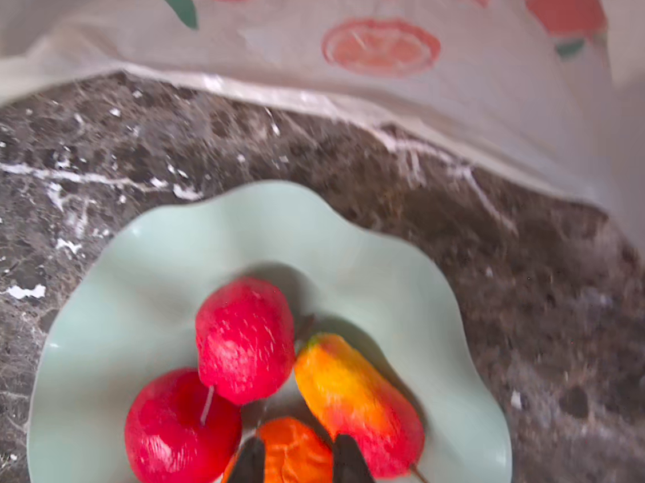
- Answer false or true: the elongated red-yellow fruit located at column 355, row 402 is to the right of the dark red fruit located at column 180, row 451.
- true
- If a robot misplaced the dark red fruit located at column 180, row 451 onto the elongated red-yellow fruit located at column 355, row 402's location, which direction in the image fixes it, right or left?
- left
